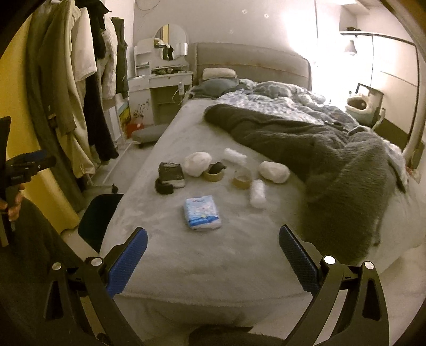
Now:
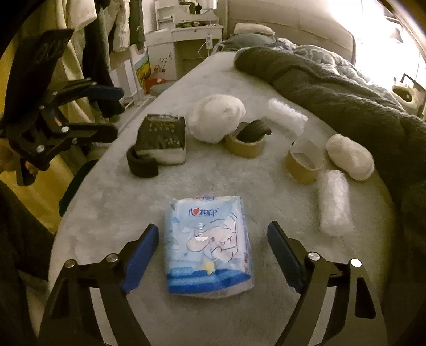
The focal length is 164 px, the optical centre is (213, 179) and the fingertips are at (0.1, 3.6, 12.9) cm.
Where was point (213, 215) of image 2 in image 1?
[202, 201]
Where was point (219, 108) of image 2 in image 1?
[199, 159]
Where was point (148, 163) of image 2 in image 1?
[168, 186]
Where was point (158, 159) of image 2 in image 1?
[173, 185]
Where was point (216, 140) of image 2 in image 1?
[198, 175]
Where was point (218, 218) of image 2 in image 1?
[204, 202]
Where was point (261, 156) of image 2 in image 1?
[221, 180]
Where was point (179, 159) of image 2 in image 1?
[182, 185]
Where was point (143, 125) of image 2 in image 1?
[160, 168]
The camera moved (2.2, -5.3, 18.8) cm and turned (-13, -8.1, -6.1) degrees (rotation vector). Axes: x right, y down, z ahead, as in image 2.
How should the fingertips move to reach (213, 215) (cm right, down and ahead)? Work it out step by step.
Match in image 1: (202, 201)
Lens distortion: small
With the camera's turn undone = (202, 201) rotated by (13, 8.1, 6.1) degrees = (225, 164)
Parallax in y = 164 - 215 = -51 px
Pixels from centre = 164 - 179 = -15 px
Depth = (focal length * move down - pixels from centre * move ahead) / parallax = (164 * (-5.3) - (-15) * 18.8) / (-51) = (-869.2 - (-282)) / (-51) = -587.2 / (-51) = 11.5 cm
Right of the camera = (x - centre x) * depth / focal length = (213 - 213) * 11.5 / 164 = 0.0 cm
Down from the camera = (y - centre y) * depth / focal length = (215 - 179) * 11.5 / 164 = 2.5 cm
From the fingertips = (right, down, depth) - fingertips = (0.0, 2.5, 11.5) - (0.1, 3.6, 12.9) = (-0.1, -1.1, -1.4) cm
Between the fingers? maybe
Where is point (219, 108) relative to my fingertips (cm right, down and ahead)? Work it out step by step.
Match in image 1: (199, 159)
Lens distortion: too large to triangulate
Depth ≈ 15.7 cm
Right of the camera ≈ 0.7 cm
Down from the camera ≈ -7.2 cm
From the fingertips = (right, down, depth) - fingertips = (0.7, -7.2, 15.7) - (0.1, 3.6, 12.9) = (0.6, -10.8, 2.8) cm
Between the fingers? no
